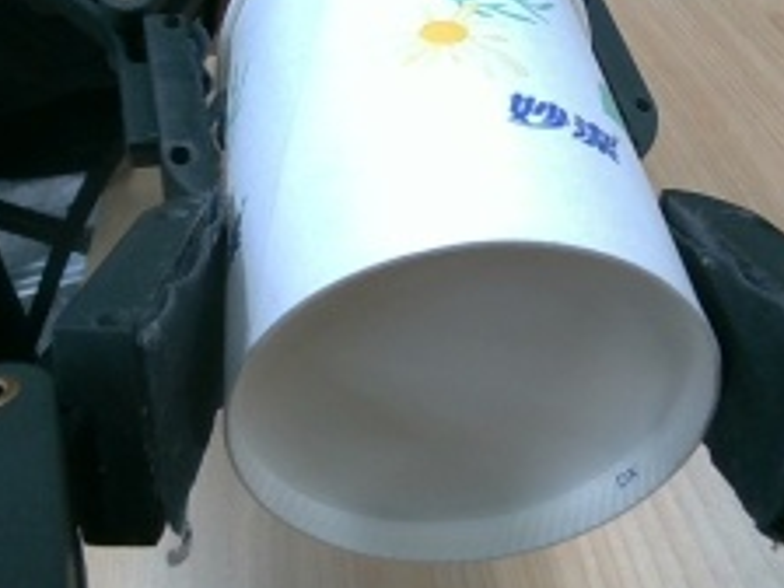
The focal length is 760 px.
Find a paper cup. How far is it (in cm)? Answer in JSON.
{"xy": [470, 348], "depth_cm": 8.0}
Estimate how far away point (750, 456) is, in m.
0.080
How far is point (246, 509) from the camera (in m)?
0.243
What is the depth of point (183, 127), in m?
0.130
